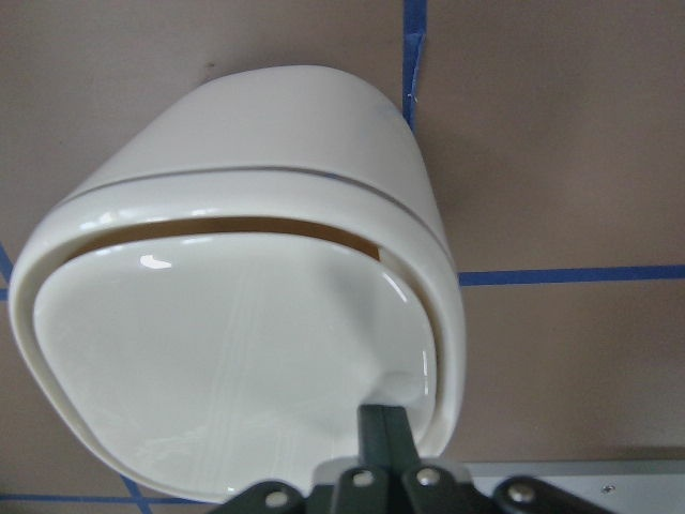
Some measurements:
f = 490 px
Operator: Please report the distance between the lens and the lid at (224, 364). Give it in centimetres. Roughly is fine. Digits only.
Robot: 13
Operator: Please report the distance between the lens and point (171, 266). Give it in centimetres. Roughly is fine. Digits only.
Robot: 11
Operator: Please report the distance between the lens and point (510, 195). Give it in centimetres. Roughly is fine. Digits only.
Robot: 26
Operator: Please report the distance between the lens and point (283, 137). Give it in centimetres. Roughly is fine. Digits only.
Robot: 13
